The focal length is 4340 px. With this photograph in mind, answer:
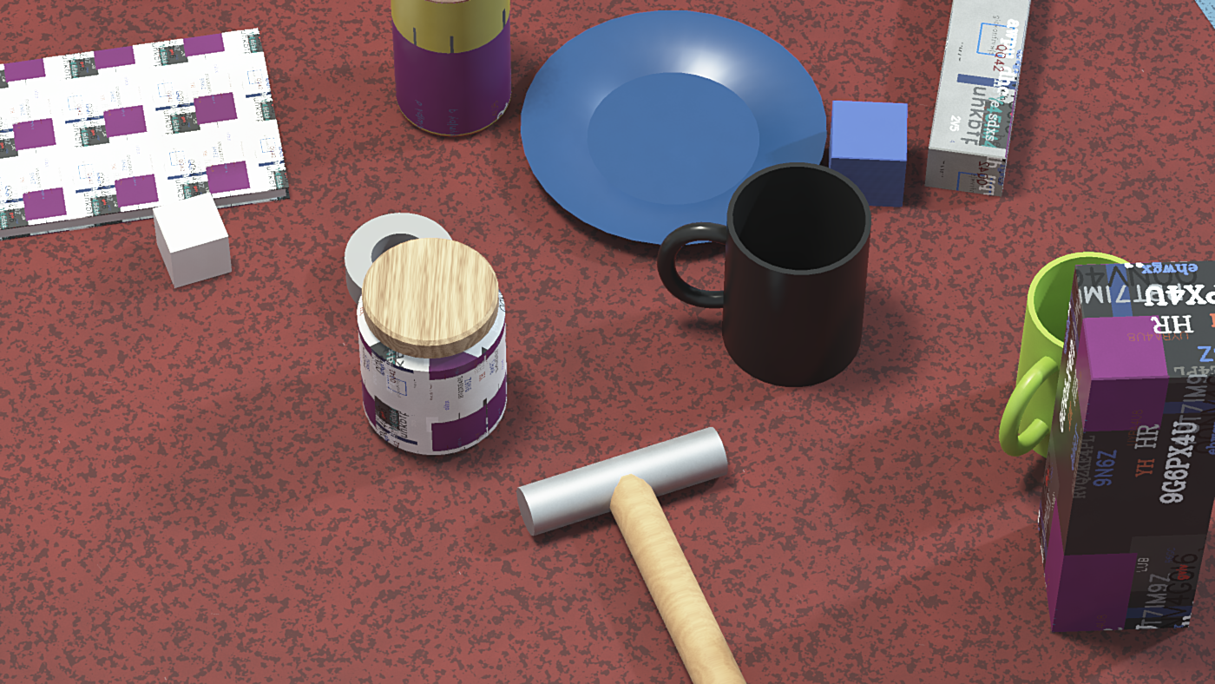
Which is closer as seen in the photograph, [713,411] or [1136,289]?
[1136,289]

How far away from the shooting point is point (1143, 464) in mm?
2143

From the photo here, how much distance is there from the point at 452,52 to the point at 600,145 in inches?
4.32

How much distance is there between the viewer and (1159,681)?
88.27 inches

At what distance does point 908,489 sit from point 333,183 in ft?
1.239

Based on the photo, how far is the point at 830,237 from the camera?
2.360 meters

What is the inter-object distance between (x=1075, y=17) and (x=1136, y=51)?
42 millimetres

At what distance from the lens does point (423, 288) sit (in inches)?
89.28

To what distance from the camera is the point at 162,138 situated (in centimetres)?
244.6

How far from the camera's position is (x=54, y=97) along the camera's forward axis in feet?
8.083

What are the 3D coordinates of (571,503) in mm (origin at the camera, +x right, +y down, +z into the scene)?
(-19, 85, 2281)

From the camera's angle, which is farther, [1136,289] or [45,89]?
[45,89]

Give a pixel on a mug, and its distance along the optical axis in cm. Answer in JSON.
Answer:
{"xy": [760, 285], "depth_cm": 229.3}

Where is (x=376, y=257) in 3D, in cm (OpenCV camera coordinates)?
(-12.8, -4.7, 239.8)

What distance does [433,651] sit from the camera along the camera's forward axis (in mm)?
2251

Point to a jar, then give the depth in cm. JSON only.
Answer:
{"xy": [432, 346], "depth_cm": 224.8}

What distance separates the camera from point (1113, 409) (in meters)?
2.104

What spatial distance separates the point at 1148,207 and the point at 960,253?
11.2 centimetres

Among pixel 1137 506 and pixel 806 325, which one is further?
pixel 806 325
